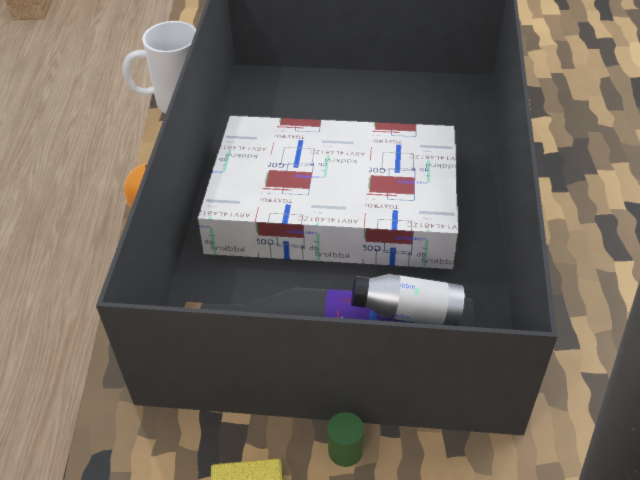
Camera distance of the box seen at (333, 192) in cm? Round it. Just the number.
=> 93
In this picture, how far from the camera is the point at (230, 463) in cm? Round it. Just the number.
=> 75
please estimate depth for the point at (426, 16)
Use cm. Round it. Just the number.
=> 113
How far into the scene is the point at (404, 439), counting from the camera in cm? Round it. Just the number.
=> 79
